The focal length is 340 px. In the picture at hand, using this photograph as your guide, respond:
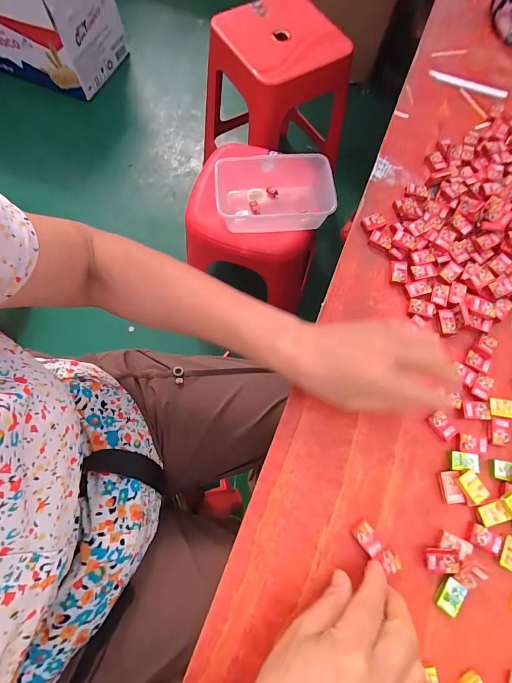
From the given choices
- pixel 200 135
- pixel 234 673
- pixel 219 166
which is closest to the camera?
pixel 234 673

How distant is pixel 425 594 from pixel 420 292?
0.274m

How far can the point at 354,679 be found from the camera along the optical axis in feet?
0.639

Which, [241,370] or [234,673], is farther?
[241,370]

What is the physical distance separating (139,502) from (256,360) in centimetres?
18.7

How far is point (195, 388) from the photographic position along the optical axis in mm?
407

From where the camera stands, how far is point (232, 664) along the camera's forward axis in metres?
0.260

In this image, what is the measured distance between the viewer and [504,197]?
0.377m

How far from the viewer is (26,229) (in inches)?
8.70

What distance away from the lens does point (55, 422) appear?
0.789 feet

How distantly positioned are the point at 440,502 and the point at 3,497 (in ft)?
1.092

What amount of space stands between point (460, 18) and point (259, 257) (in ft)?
1.579

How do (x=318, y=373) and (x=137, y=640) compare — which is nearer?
(x=318, y=373)

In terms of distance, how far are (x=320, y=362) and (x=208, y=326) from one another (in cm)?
10.2

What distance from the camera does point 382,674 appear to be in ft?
0.664

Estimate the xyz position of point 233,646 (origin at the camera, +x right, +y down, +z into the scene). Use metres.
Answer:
(-0.018, 0.239, 0.263)

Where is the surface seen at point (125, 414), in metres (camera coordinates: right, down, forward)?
(-0.141, 0.079, 0.363)

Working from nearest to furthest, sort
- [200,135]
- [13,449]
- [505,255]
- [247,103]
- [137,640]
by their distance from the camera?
[13,449]
[137,640]
[505,255]
[247,103]
[200,135]

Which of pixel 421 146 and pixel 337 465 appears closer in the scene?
pixel 337 465

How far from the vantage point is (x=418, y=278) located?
1.179ft

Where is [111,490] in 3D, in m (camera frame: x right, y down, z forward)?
(-0.134, 0.138, 0.311)

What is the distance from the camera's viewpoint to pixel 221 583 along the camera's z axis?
27.6cm

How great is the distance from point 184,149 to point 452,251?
1158 mm
